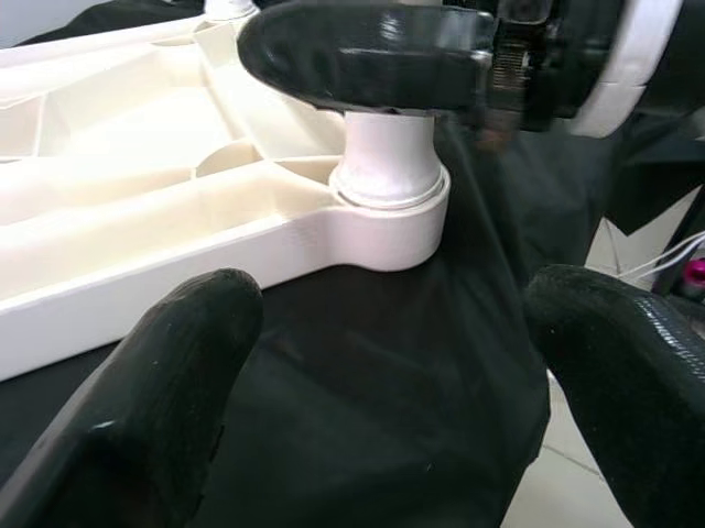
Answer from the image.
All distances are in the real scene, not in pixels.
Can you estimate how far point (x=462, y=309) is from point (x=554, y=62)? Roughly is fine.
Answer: 10 cm or so.
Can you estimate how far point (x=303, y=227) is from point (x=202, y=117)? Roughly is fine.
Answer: 15 cm or so.
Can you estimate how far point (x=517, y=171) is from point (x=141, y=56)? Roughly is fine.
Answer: 25 cm or so.
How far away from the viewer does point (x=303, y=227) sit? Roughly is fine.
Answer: 18 cm, roughly.
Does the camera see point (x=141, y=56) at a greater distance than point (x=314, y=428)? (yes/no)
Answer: Yes.
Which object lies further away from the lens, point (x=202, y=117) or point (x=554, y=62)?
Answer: Looks like point (x=202, y=117).
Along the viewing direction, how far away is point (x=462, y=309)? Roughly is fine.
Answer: Roughly 19 cm.
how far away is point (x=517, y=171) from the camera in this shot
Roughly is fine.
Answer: 26 cm, roughly.
